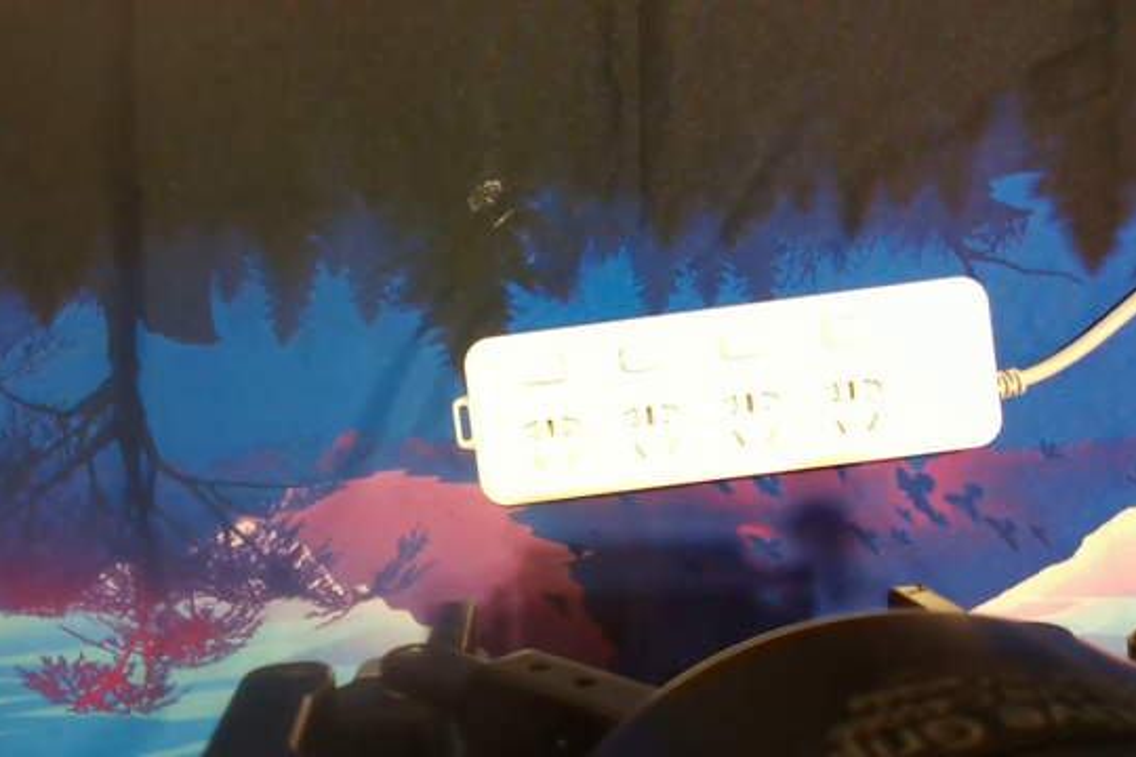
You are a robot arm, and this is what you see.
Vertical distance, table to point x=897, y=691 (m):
0.251
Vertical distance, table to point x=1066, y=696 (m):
0.259
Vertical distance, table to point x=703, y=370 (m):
0.027
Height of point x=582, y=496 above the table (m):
0.023
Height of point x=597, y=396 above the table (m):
0.027
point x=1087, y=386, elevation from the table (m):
0.000
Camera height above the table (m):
0.428
